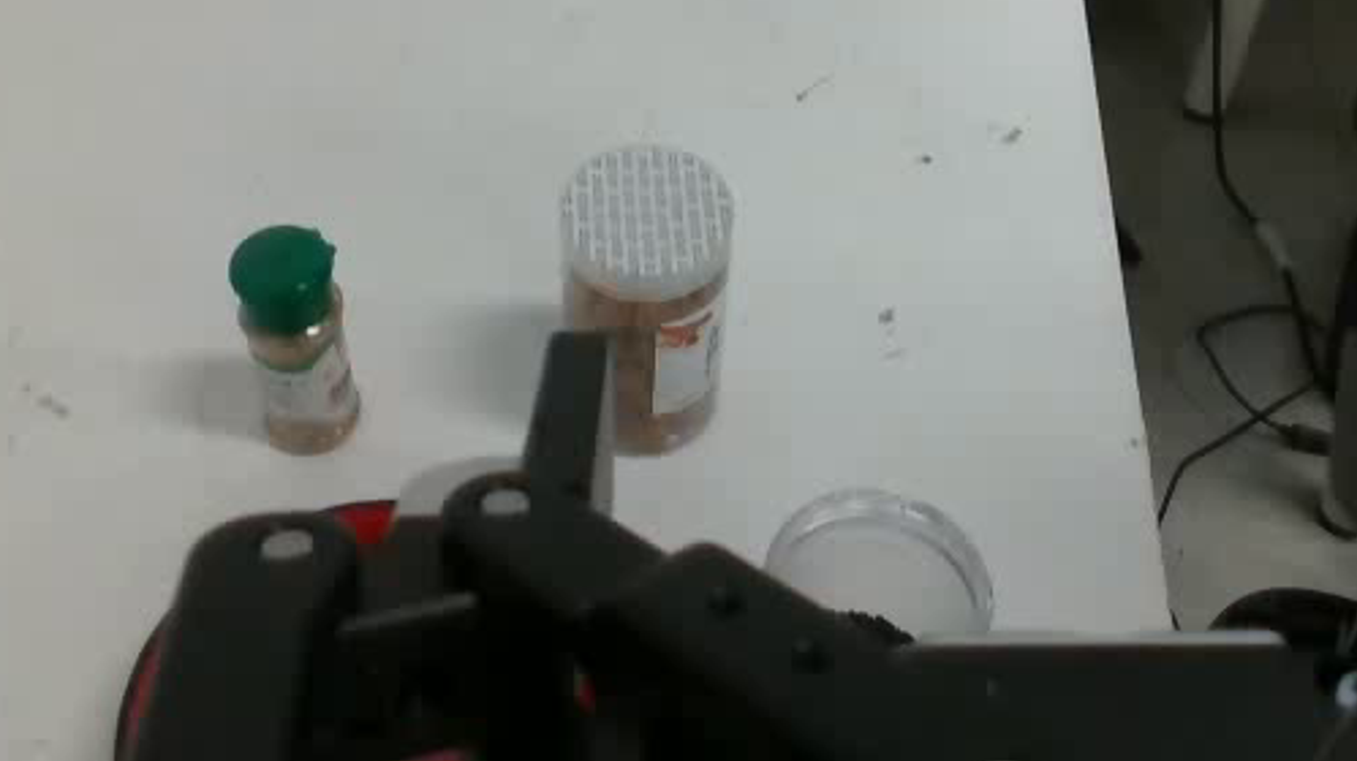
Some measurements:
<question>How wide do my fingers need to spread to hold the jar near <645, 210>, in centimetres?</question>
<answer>Around 6.0 centimeters.</answer>
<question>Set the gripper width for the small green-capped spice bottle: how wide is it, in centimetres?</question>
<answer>Around 3.2 centimeters.</answer>
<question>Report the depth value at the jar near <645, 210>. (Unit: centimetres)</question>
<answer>Around 59.7 centimeters.</answer>
